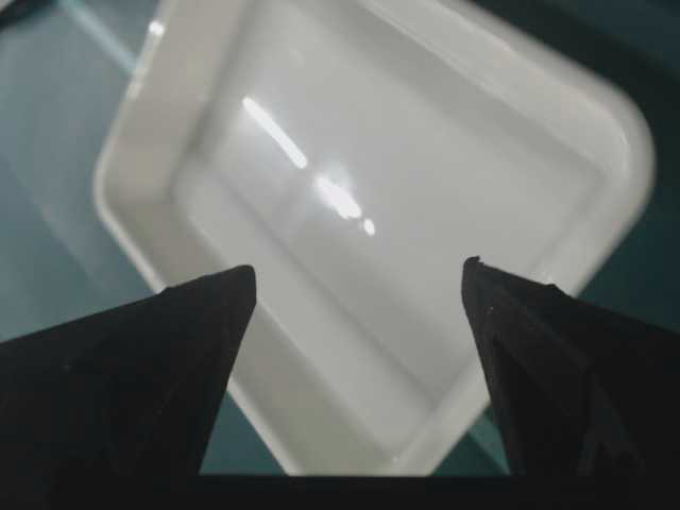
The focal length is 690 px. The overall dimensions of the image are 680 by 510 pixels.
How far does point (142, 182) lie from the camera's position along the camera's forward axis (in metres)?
0.438

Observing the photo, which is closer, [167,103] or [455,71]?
[455,71]

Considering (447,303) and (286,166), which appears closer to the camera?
(447,303)

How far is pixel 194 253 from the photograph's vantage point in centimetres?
42.0

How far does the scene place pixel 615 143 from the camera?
25.6 cm

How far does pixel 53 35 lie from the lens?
0.535 m

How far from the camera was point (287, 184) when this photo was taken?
1.252 feet

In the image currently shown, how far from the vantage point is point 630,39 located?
27.0cm

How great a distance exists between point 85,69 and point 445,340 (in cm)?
35.1

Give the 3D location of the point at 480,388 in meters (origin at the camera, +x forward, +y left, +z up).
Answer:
(0.280, -0.059, -0.050)

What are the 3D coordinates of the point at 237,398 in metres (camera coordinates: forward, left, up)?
(0.348, 0.049, -0.067)

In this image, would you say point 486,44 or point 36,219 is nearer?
point 486,44

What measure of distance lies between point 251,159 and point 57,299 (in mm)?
231

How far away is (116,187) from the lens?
1.415ft

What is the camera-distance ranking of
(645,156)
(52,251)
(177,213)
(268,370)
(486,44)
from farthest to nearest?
(52,251) → (177,213) → (268,370) → (486,44) → (645,156)

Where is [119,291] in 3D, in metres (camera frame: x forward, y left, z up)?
(0.483, 0.151, -0.019)

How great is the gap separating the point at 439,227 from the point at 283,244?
3.89 inches

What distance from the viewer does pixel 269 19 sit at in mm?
390

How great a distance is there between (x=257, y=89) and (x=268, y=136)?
0.095 feet

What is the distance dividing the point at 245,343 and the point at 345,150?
116mm

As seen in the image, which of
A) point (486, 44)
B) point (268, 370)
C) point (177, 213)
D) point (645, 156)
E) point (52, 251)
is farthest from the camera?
point (52, 251)

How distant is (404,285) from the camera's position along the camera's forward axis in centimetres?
33.4

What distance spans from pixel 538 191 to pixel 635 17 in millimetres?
77
